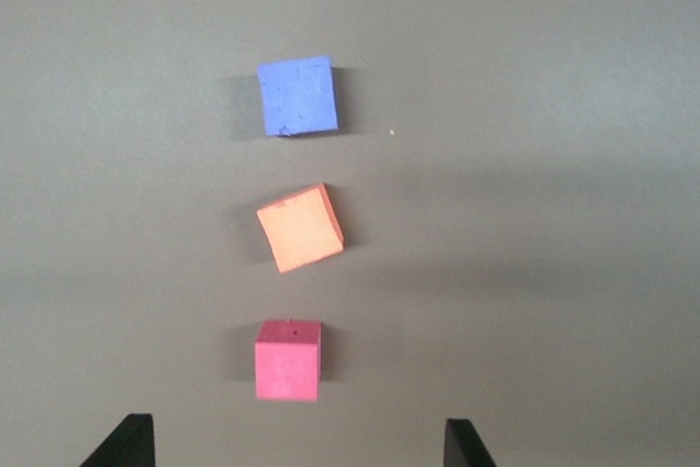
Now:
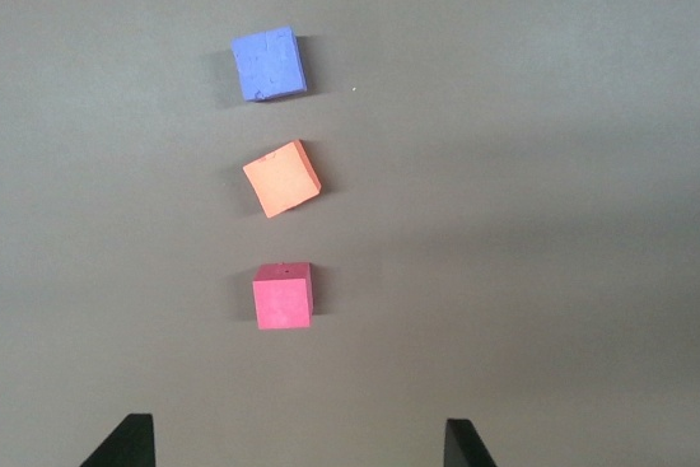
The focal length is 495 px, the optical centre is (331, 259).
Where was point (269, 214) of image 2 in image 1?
[282, 268]
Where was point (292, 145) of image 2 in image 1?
[316, 192]
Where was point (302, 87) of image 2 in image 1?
[334, 126]
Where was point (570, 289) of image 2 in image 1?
[615, 377]
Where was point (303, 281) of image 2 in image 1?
[314, 348]
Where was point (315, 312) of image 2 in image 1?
[322, 379]
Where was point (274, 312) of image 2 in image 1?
[276, 380]
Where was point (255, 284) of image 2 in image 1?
[257, 345]
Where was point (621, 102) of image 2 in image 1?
[694, 174]
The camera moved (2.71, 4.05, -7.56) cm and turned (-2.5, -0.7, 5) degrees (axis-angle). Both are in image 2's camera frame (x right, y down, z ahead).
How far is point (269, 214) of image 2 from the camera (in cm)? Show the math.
Same point in image 1: (282, 268)
Lens distortion: small
With the camera's turn undone = (282, 268) rotated by (2.5, 0.7, -5) degrees = (288, 250)
Disparity in y = 250 - 214 = 36 px
Pixels from centre = 250 - 259 = -9 px
Depth = (focal length * move down - pixels from centre * move ahead) / disparity = (495 * 4.05 - (-9) * (-7.56)) / 36 = (2004.75 - 68.04) / 36 = 1936.71 / 36 = 53.8 cm
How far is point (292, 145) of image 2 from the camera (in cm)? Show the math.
Same point in image 1: (316, 192)
Lens distortion: small
With the camera's turn undone = (316, 192) rotated by (2.5, 0.7, -5) degrees = (315, 171)
Disparity in y = 171 - 145 = 26 px
Pixels from centre = 171 - 259 = -88 px
Depth = (focal length * move down - pixels from centre * move ahead) / disparity = (495 * 4.05 - (-88) * (-7.56)) / 26 = (2004.75 - 665.28) / 26 = 1339.47 / 26 = 51.5 cm
